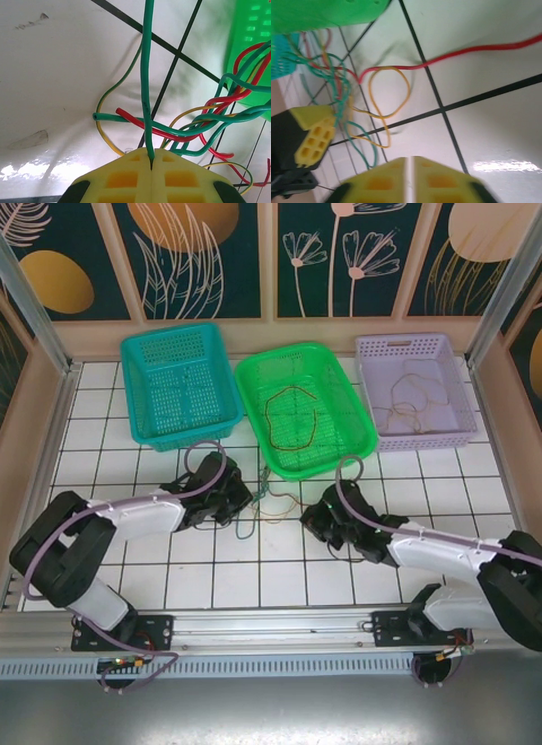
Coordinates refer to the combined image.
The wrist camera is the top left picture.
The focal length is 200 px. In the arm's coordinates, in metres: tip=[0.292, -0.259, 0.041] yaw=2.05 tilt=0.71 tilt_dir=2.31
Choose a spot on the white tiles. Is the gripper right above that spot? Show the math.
White tiles: at (63, 65)
Spot straight below the gripper: (116, 132)
Gap right in the image ~ -0.025 m
Gap up in the image ~ 0.043 m
Image right, in the arm's axes = (cos(yaw), sin(yaw)) = (cos(2.05), sin(2.05)) = (-0.461, 0.887)
Image up, in the arm's axes = (-sin(yaw), cos(yaw)) = (-0.887, -0.461)
Move = gap right * image right + gap up * image up = -0.025 * (-0.461, 0.887) + 0.043 * (-0.887, -0.461) = (-0.027, -0.042) m
Target = tip + move = (0.292, -0.259) + (-0.027, -0.042) = (0.265, -0.301) m
Length of the move = sqrt((-0.027)**2 + (-0.042)**2) = 0.050 m
Lined up (within 0.02 m)? 0.050 >= 0.02, so no
